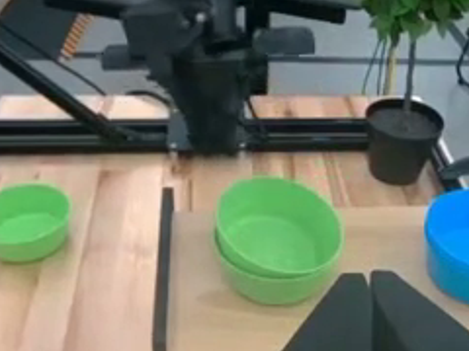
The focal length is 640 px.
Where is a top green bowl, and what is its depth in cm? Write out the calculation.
Location: (278, 223)
Opposite edges: (217, 228), (341, 228)
Span in pixels = 341 - 217 = 124 px
True span: about 11.6 cm
Distance = focal length * true span / span in pixels = 640 * 11.6 / 124 = 59.9 cm
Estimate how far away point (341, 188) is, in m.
0.964
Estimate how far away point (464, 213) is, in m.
0.634
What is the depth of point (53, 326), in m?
0.710
